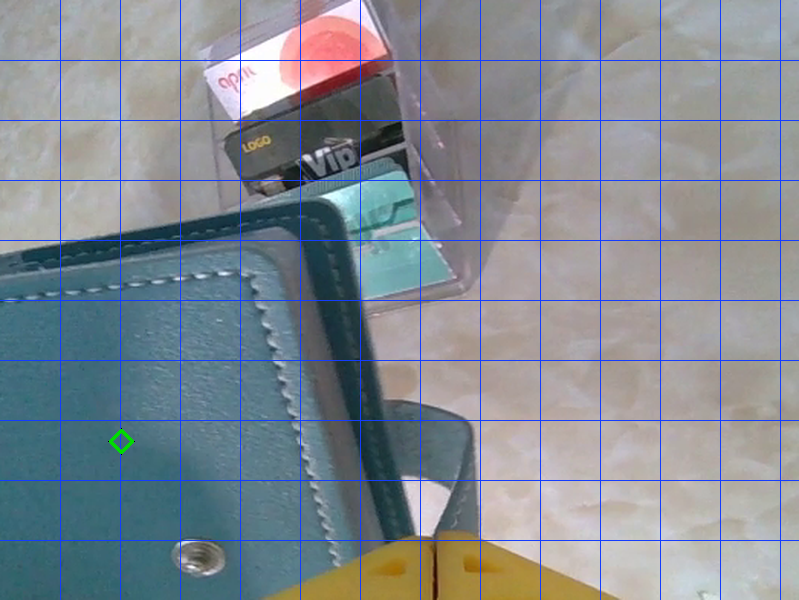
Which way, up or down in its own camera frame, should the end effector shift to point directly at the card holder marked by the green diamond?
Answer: Up
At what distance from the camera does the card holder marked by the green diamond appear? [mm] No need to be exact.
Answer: Approximately 90mm
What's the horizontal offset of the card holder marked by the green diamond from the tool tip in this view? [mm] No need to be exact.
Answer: 47mm left
